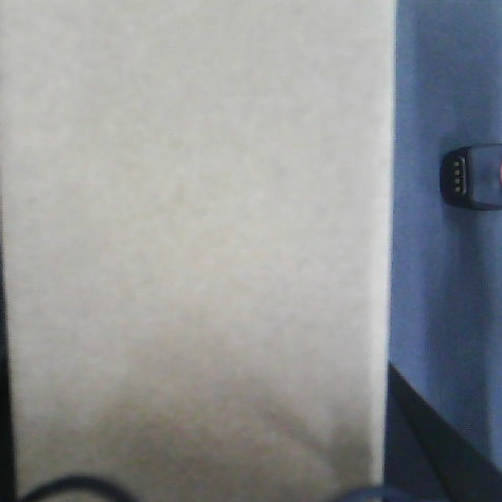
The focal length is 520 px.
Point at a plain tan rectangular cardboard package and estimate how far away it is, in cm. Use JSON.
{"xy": [195, 147], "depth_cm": 7.0}
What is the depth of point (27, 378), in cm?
7.1
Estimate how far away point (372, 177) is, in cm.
7.1
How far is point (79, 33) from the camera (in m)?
0.069
